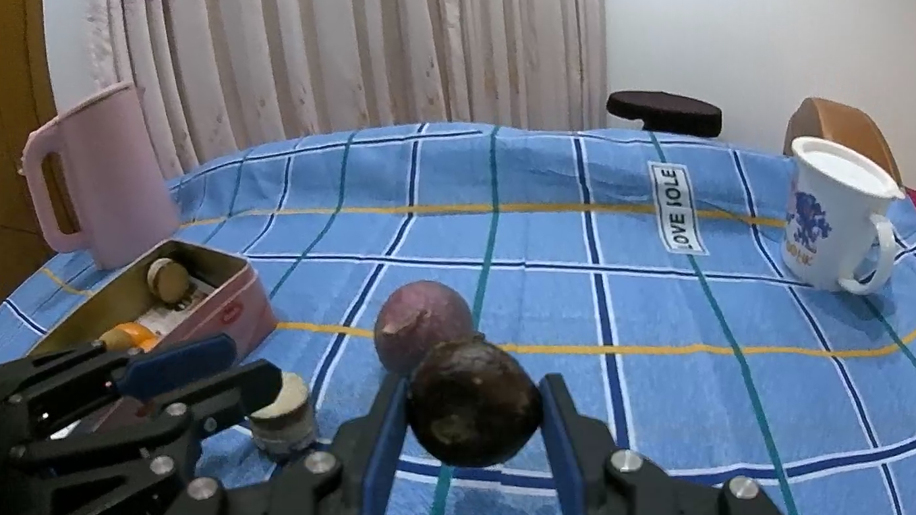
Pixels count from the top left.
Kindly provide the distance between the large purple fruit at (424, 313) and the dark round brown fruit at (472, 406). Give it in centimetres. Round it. 8 cm
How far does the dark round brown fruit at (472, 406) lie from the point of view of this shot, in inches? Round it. 4 in
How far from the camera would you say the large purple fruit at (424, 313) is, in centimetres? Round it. 18 cm
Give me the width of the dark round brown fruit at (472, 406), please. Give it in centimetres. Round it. 4 cm
